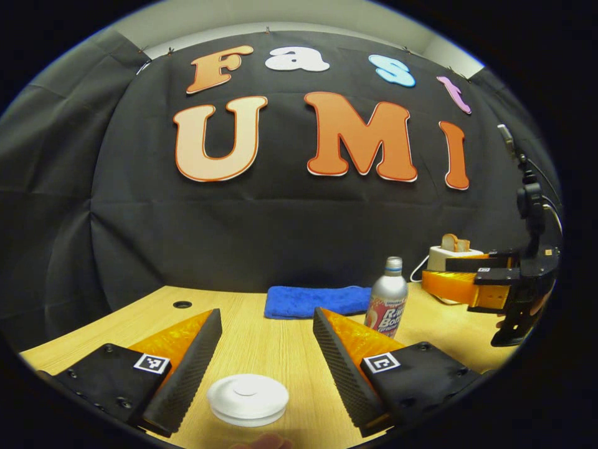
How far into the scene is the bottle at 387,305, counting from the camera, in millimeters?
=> 243mm
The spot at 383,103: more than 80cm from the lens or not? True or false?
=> False
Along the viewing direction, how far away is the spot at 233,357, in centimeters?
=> 27.1cm
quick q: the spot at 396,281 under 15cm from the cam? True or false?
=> False
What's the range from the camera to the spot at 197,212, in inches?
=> 21.9in
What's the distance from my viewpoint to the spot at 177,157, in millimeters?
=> 523mm
